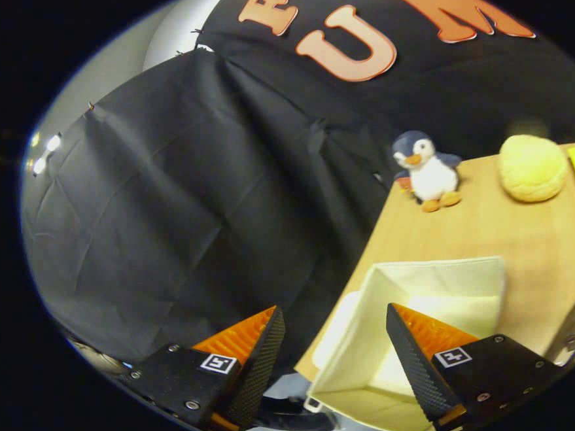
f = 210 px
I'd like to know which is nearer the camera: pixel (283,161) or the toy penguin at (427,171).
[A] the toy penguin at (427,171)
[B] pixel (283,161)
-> A
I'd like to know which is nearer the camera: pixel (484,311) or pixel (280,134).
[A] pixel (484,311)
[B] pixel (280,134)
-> A
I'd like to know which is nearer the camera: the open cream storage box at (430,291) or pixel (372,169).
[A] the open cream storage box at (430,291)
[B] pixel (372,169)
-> A
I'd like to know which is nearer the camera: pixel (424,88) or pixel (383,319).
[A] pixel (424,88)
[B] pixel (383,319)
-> B
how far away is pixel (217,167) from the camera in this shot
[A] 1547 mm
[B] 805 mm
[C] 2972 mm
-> B
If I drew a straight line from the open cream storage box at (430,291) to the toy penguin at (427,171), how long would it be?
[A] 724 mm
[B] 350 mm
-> B
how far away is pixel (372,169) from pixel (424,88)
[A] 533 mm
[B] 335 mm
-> A
